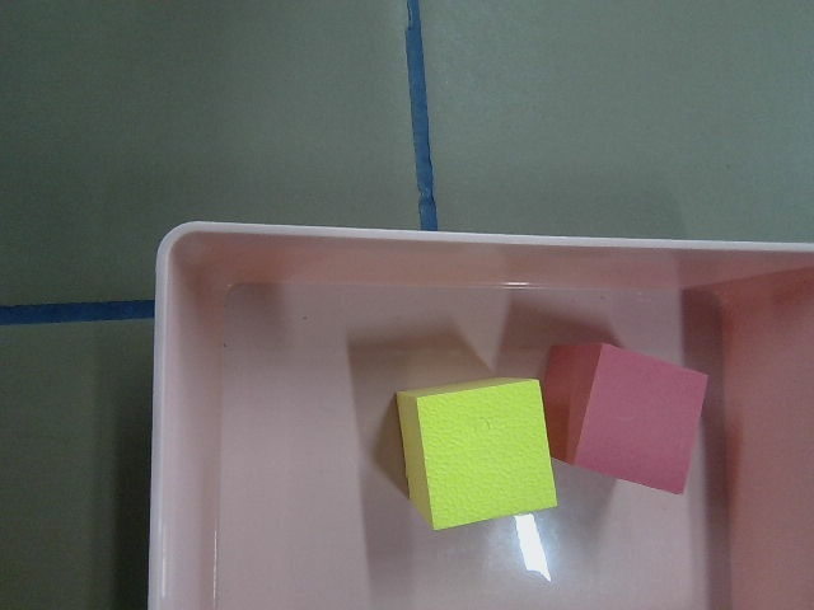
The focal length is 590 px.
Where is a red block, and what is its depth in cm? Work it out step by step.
Location: (623, 407)
Edges: (604, 473), (634, 352)
Size in pixels = √((634 − 604)² + (473 − 352)²) = 125 px
Actual size ≈ 6.2 cm
Distance = focal length × actual size ÷ size in pixels = 590 × 6.2 ÷ 125 = 29.3 cm
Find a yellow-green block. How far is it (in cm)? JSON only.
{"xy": [476, 441], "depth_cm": 27.9}
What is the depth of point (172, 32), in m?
0.334
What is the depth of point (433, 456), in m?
0.275
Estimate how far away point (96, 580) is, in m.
0.304
